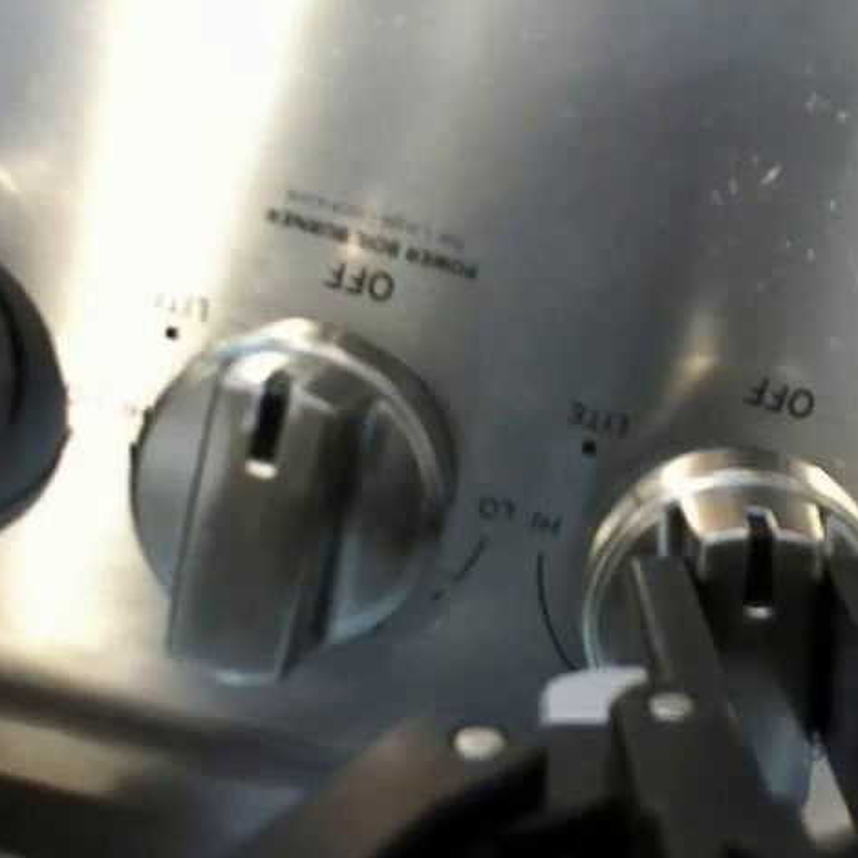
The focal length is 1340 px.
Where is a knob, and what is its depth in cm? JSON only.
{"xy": [295, 454], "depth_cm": 15.6}
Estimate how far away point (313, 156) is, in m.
0.185
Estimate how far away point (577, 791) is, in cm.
12.3
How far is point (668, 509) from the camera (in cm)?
17.7
